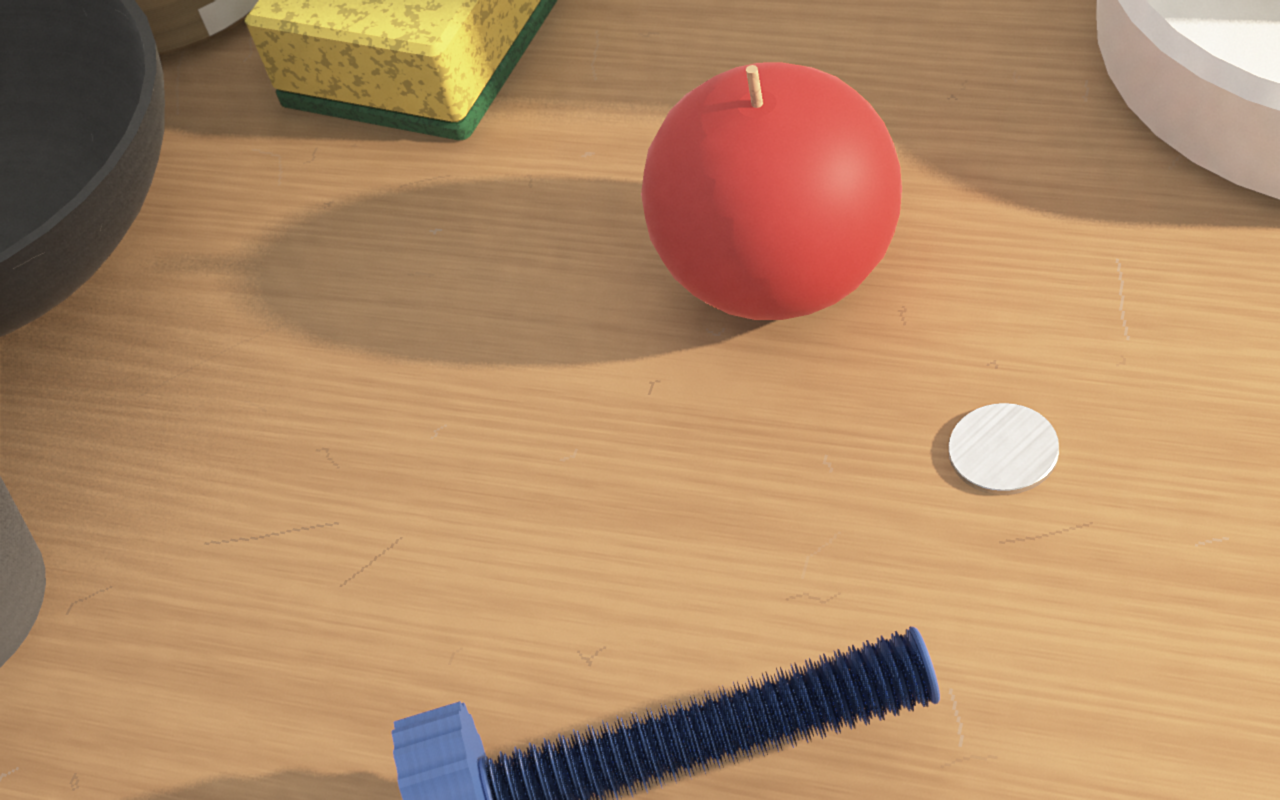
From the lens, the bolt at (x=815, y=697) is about 35.3 centimetres away.
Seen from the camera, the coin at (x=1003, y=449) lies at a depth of 40.9 centimetres.
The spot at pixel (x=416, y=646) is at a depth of 40.5 centimetres.
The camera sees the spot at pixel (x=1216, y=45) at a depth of 42.8 centimetres.
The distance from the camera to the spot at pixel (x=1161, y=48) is 43.6 centimetres.
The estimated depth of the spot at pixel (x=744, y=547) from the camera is 40.7 centimetres.
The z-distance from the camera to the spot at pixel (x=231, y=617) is 41.8 centimetres.
